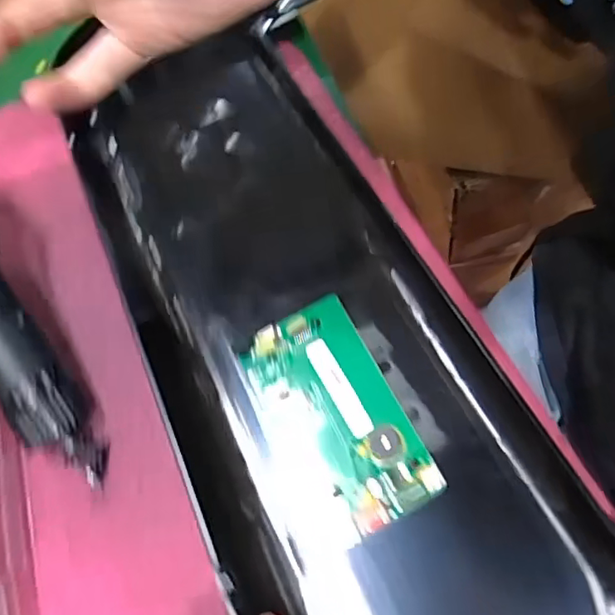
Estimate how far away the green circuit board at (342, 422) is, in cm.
26.0
